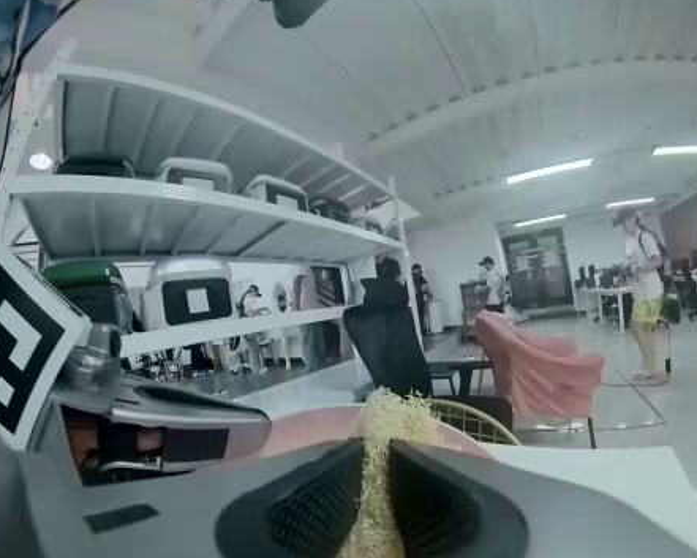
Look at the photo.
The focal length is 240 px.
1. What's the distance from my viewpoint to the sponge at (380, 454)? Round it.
9 cm
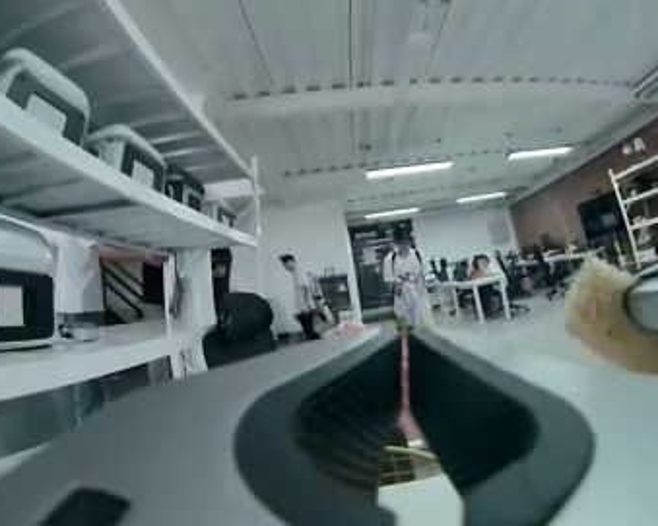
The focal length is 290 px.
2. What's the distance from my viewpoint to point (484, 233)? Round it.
541 cm
